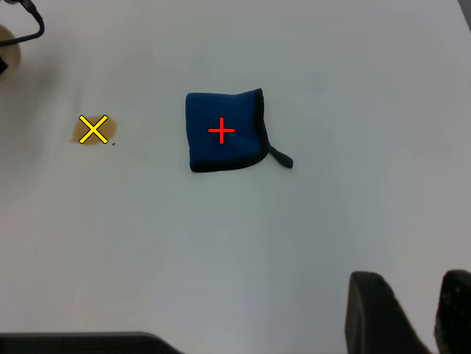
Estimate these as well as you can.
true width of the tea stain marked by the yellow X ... 2 inches
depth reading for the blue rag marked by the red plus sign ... 23 inches
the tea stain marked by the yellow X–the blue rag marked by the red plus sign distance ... 7 inches
